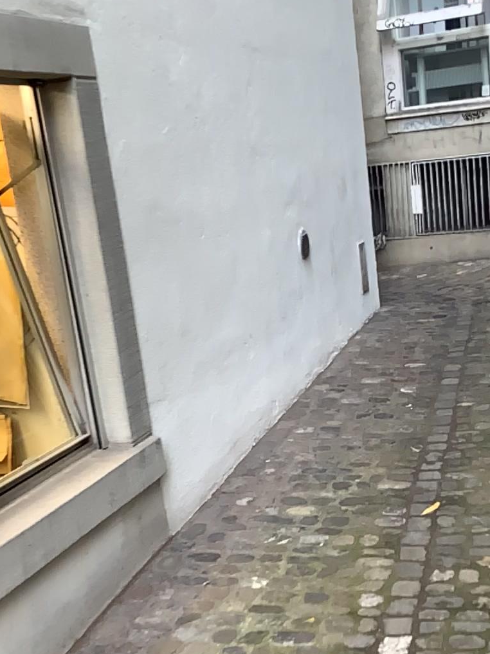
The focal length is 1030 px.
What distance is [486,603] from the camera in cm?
286

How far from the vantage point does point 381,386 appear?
4877 mm

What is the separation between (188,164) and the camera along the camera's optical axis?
12.9ft

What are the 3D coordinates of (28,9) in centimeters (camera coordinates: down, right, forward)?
(-87, -60, 297)

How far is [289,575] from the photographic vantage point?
3188 mm

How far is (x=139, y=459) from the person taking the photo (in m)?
3.33

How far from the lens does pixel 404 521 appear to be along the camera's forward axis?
346 centimetres

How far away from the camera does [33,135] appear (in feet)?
10.9

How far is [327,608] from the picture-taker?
2958 millimetres

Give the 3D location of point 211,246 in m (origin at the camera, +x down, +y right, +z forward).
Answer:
(-0.32, -0.13, 4.14)

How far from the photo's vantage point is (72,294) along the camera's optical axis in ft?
11.2

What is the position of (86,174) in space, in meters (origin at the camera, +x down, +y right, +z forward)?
(-0.47, -0.49, 3.31)

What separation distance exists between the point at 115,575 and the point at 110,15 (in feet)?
5.84
